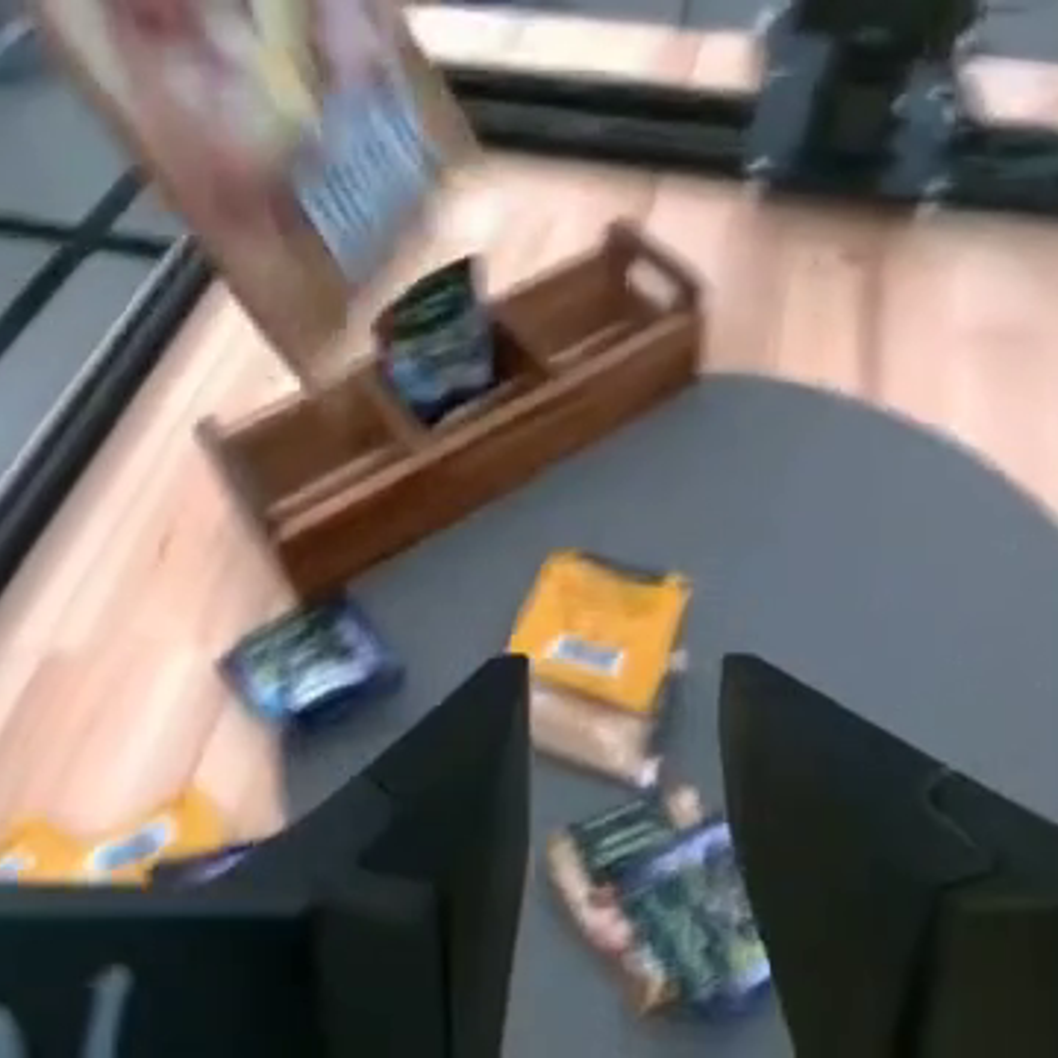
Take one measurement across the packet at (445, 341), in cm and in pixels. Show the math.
Real size ≈ 5.7 cm
Edge pixels: (384, 371), (490, 319)
Apparent size = √((490 - 384)² + (371 - 319)²) = 118 px
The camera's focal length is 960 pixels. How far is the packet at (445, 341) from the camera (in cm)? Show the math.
Depth = focal length · real size / apparent size = 960 · 5.7 / 118 = 46.4 cm
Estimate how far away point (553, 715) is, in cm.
39.5
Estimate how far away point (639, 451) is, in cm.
48.8
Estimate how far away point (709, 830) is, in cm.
36.8
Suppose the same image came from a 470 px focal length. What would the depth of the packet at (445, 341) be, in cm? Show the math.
Depth = focal length · real size / apparent size = 470 · 5.7 / 118 = 22.7 cm
